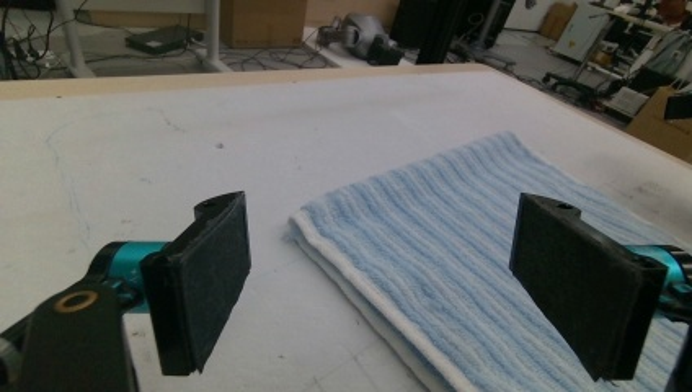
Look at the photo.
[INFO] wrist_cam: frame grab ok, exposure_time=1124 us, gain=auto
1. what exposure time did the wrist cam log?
The wrist cam logged an exposure time of 1124 us.
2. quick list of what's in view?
A folded striped towel on a table, two gripper fingers, and a cluttered background with cables, cardboard boxes and equipment.
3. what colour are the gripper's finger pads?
Black
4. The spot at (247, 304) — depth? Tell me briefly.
It's roughly 16 cm from the lens.
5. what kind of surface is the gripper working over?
A white tabletop
